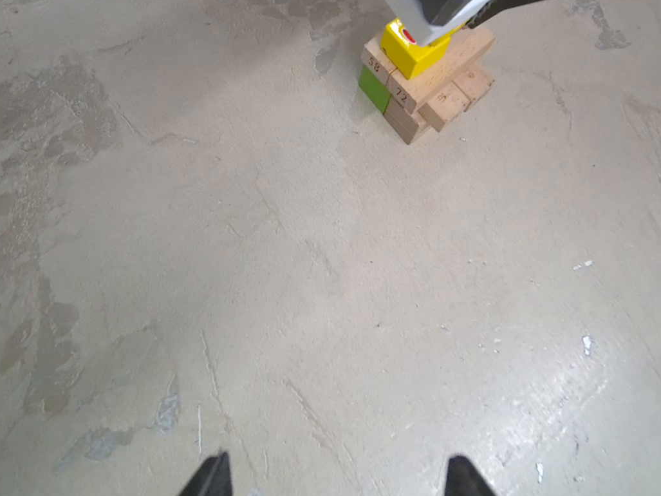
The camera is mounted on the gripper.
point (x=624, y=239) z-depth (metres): 0.309
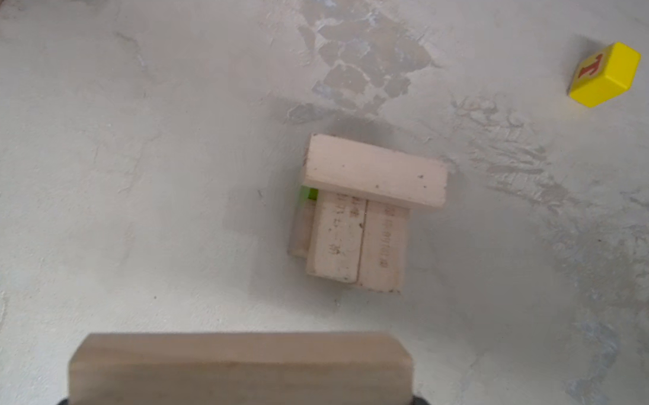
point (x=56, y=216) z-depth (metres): 0.219
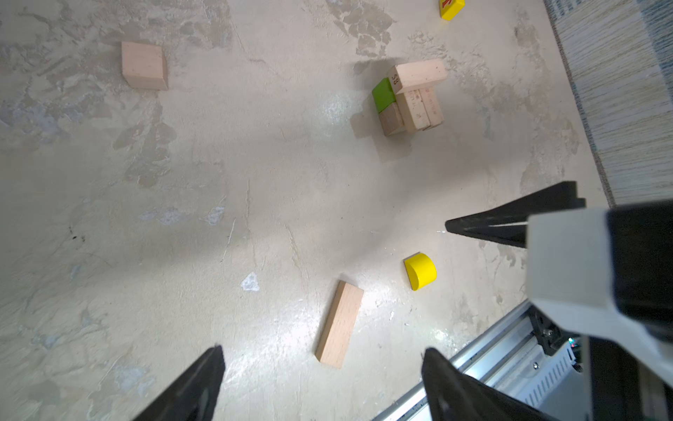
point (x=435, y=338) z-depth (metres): 0.298
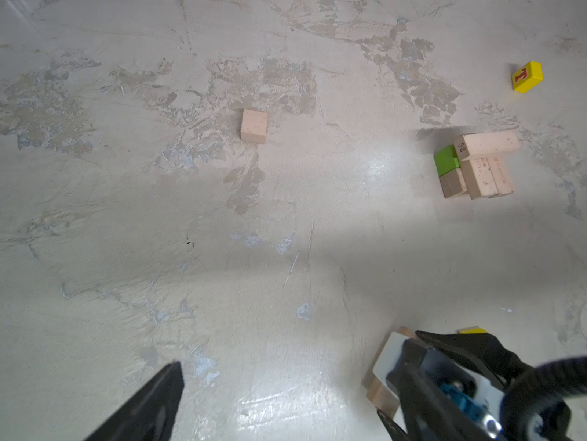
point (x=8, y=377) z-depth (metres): 0.216
